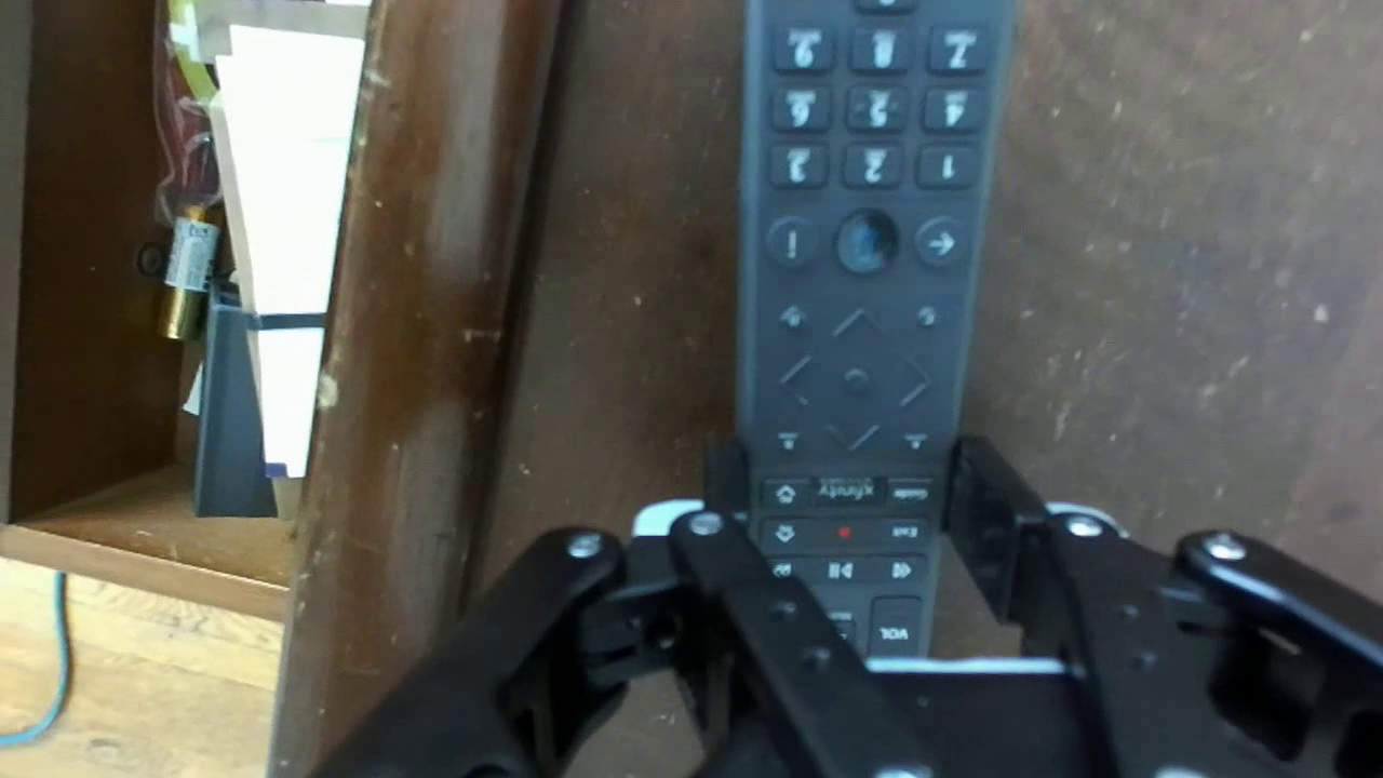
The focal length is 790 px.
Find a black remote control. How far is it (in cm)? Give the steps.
Pixel: (861, 280)
Edges: (739, 322), (970, 329)
Size in pixels = √((970 - 739)² + (329 - 322)²) = 231 px
True size ≈ 4.5 cm
Distance = focal length · true size / size in pixels = 790 · 4.5 / 231 = 15.4 cm
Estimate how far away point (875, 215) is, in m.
0.148
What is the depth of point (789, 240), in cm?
14.8
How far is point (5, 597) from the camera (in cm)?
93.9
